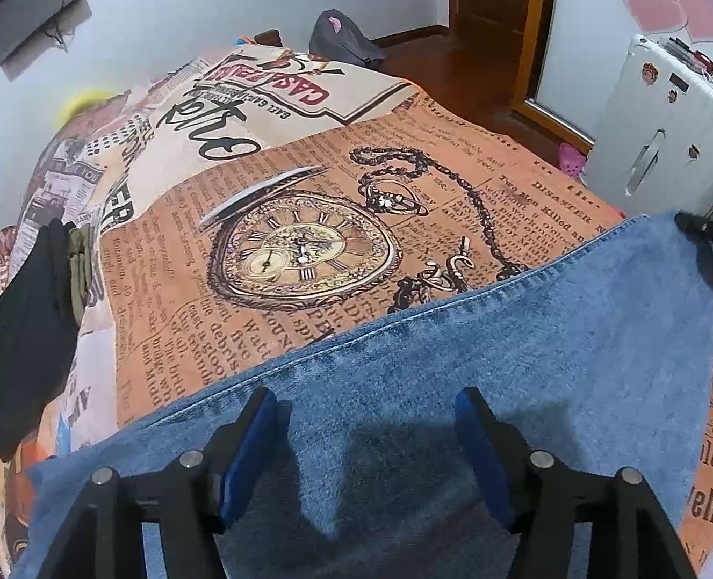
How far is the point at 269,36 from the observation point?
0.73 metres

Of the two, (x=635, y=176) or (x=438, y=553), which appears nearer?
(x=438, y=553)

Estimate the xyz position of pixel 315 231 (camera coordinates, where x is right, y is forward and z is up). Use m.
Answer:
(-0.031, 0.242, 0.043)

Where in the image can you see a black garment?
(27,330)

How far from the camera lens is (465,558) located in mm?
77

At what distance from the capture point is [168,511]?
5.1cm

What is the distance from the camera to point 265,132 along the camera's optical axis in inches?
12.30

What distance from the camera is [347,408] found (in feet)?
0.40

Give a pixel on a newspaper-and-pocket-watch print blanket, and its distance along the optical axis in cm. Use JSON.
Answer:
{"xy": [311, 233], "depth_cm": 24.0}

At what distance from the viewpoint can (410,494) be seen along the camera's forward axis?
0.314 feet

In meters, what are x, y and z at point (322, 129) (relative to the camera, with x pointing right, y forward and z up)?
(-0.037, 0.324, 0.172)

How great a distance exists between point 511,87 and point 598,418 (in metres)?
1.71

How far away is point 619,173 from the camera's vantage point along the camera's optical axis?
630mm

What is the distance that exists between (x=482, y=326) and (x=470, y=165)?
19.5 centimetres

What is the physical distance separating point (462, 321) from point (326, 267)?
0.09m

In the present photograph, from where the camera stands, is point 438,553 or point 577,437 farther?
point 577,437

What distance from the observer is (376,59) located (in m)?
1.27

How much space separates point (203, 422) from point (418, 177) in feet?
0.83

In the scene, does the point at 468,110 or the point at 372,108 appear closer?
the point at 372,108
